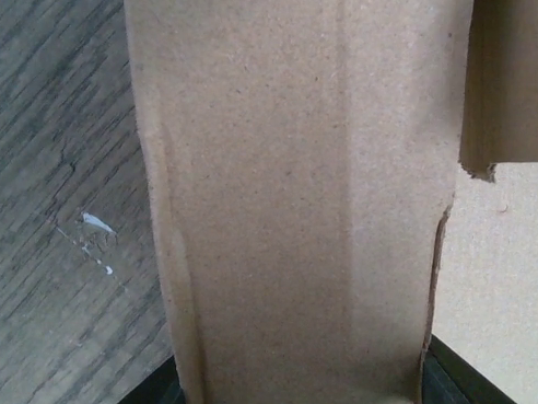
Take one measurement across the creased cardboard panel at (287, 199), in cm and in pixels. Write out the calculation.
Actual size ~ 4.8 cm
Edge pixels: (151, 199), (453, 199)
Size in the image = 453 - 151 = 302 px
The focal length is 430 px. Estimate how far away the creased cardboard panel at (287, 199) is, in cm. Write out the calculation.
Depth = focal length * actual size / size in the image = 430 * 4.8 / 302 = 6.8 cm
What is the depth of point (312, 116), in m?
0.064
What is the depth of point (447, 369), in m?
0.072
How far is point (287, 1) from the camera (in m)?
0.061
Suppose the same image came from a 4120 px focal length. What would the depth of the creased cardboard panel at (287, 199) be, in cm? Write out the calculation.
Depth = focal length * actual size / size in the image = 4120 * 4.8 / 302 = 65.5 cm
